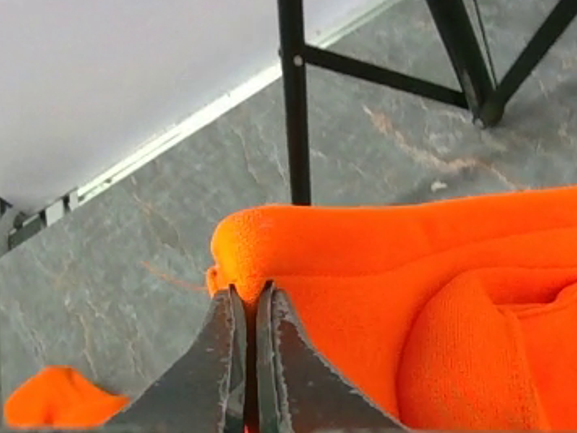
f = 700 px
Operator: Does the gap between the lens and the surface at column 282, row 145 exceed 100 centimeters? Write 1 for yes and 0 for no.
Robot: 0
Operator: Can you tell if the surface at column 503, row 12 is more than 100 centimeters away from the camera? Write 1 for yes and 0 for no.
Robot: 0
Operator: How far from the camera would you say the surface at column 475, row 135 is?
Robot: 47.8 centimeters
